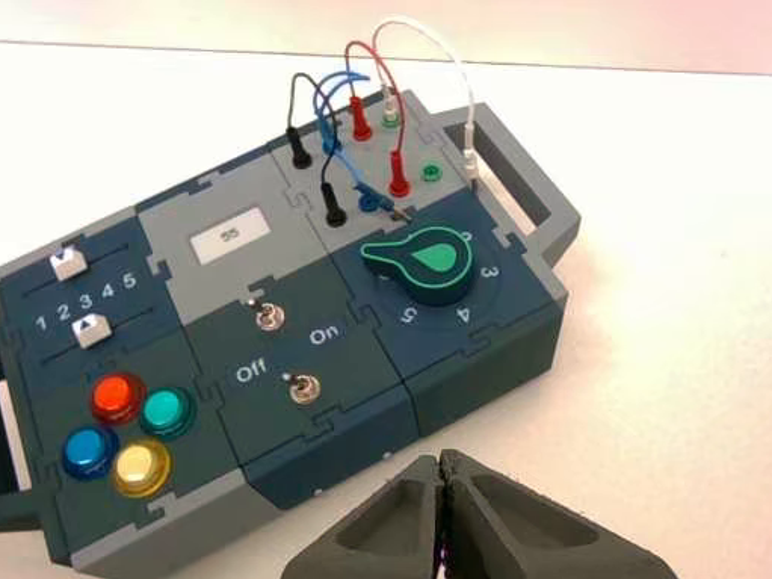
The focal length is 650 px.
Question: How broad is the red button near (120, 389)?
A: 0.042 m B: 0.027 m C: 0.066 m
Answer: B: 0.027 m

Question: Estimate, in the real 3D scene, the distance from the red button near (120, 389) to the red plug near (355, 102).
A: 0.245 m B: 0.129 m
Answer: A: 0.245 m

